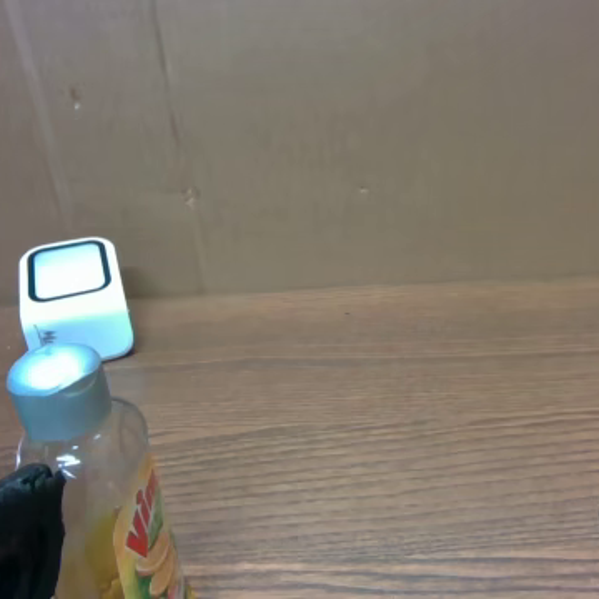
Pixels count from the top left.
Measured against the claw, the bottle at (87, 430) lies left.
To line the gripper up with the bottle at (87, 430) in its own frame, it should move 9.2 cm left and 5.0 cm down.
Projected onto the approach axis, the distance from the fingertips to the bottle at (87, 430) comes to 8.0 cm.
